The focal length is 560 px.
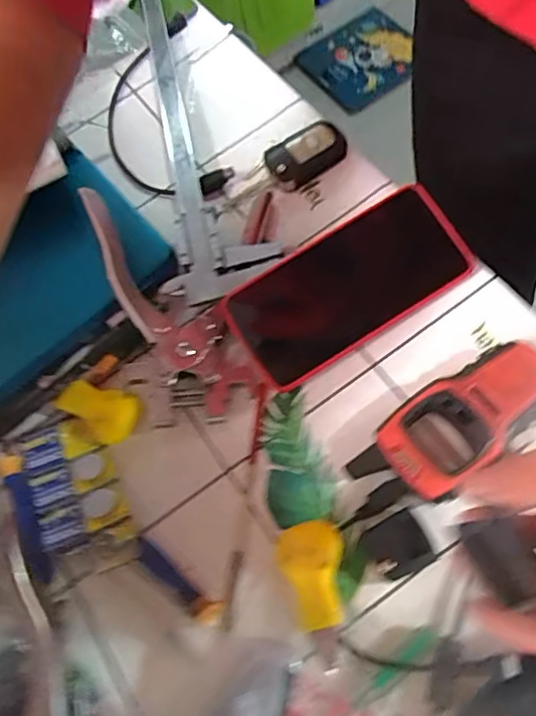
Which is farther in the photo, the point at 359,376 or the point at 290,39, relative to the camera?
the point at 290,39

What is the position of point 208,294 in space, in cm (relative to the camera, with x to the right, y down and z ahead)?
(-4.1, -4.3, 39.8)

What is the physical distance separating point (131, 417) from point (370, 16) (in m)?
1.527

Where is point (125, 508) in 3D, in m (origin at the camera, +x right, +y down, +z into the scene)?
(-0.091, 0.096, 0.356)

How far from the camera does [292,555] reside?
1.012ft

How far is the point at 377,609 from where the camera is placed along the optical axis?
1.007 feet

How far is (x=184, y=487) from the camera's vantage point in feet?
1.186

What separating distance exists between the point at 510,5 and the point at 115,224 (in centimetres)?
27.5

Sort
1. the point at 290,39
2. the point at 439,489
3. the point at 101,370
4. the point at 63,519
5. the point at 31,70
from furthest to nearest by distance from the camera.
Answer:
1. the point at 290,39
2. the point at 101,370
3. the point at 63,519
4. the point at 439,489
5. the point at 31,70

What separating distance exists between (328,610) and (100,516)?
0.154 metres

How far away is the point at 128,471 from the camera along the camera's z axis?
0.368 m

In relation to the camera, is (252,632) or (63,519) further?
(63,519)

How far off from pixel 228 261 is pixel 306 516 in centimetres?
18.5

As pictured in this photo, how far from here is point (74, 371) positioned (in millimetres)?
387

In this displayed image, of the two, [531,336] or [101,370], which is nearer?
[531,336]

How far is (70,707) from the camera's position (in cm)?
29.2

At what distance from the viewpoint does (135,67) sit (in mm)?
538

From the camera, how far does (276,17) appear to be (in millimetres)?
1351

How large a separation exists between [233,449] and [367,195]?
0.218 meters

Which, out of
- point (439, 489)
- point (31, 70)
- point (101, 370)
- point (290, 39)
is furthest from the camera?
point (290, 39)

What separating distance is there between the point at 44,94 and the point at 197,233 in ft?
0.487

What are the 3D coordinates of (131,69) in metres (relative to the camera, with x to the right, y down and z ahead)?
(-0.121, -0.256, 0.537)

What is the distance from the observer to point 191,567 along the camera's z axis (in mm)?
334
